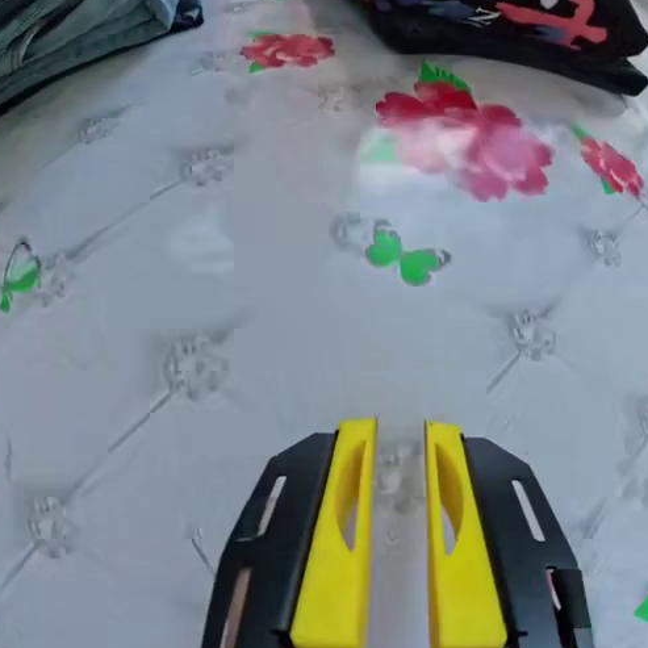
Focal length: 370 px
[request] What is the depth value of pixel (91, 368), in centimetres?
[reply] 18.2 cm
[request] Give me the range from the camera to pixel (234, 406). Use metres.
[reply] 0.177 m
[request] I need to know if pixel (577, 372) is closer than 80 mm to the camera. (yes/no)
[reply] No
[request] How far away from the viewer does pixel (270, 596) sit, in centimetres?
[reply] 6.0 cm
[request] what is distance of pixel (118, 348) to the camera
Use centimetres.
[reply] 18.6 cm
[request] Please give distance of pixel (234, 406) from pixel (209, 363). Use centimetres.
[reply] 2.6 cm
